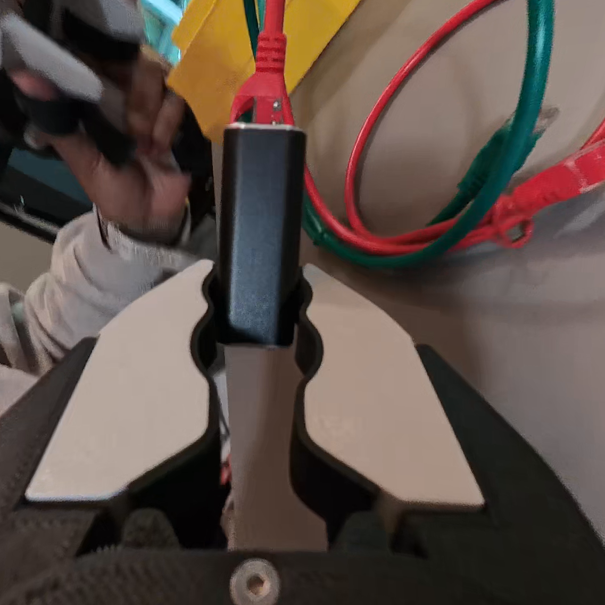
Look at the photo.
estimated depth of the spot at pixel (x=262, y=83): 109 millimeters
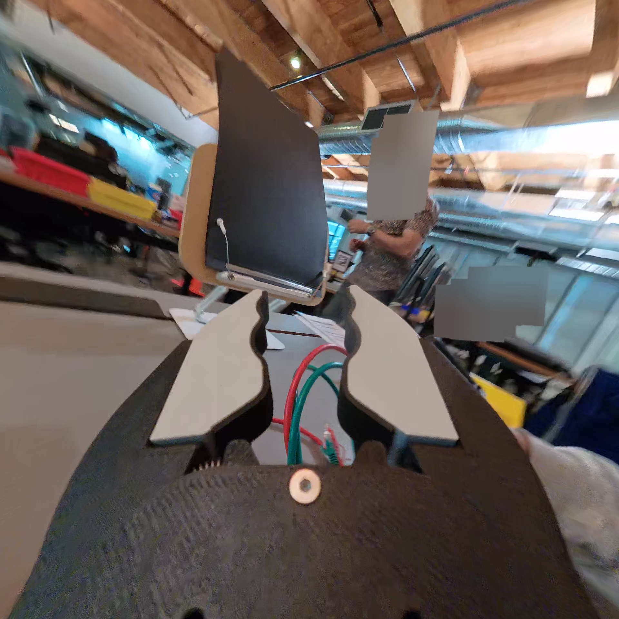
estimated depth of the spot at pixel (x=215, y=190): 427 millimeters
